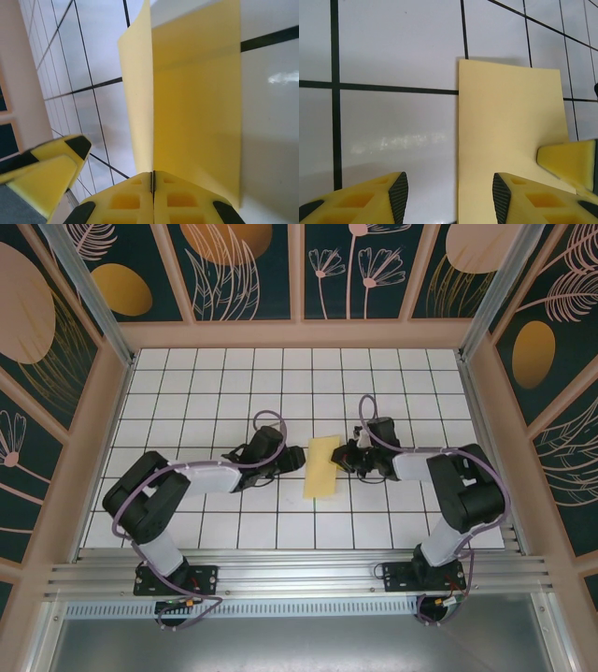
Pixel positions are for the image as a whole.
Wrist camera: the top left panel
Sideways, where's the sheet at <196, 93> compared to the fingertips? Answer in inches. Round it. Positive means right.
+1

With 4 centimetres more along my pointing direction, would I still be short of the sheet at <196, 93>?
Nope

